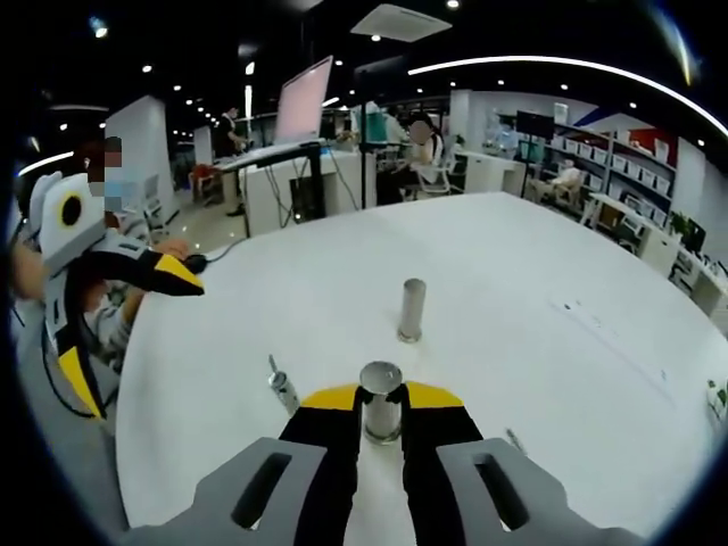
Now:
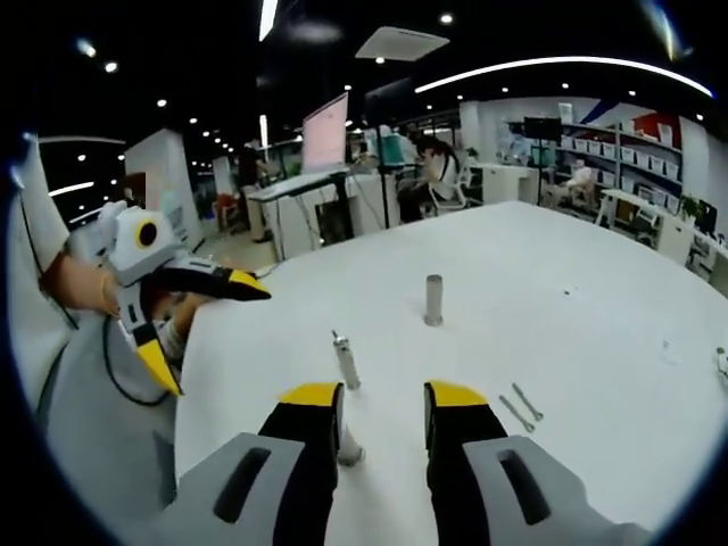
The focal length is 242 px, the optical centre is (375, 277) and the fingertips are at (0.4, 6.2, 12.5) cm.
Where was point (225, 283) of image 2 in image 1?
[151, 272]
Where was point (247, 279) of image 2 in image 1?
[176, 268]
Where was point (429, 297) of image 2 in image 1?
[406, 307]
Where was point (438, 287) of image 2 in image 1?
[419, 295]
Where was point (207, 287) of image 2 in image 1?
[134, 276]
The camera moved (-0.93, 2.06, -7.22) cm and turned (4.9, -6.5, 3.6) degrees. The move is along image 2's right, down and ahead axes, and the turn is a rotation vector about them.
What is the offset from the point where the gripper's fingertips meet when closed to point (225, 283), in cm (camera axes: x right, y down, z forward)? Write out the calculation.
Match in image 1: (151, 272)
Lens distortion: too large to triangulate
Estimated depth ≈ 20.7 cm
Right of the camera ≈ -14.9 cm
Down from the camera ≈ 0.6 cm
From the fingertips = (right, down, depth) - fingertips = (-14.9, 0.6, 20.7) - (0.4, 6.2, 12.5) = (-15.3, -5.6, 8.2) cm
Is that point where the fingertips would close? no
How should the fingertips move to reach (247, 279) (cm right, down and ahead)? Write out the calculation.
Match in image 1: (176, 268)
Lens distortion: too large to triangulate
Estimated depth ≈ 22.1 cm
Right of the camera ≈ -13.0 cm
Down from the camera ≈ 0.1 cm
From the fingertips = (right, down, depth) - fingertips = (-13.0, 0.1, 22.1) - (0.4, 6.2, 12.5) = (-13.4, -6.1, 9.6) cm
Is that point where the fingertips would close? no
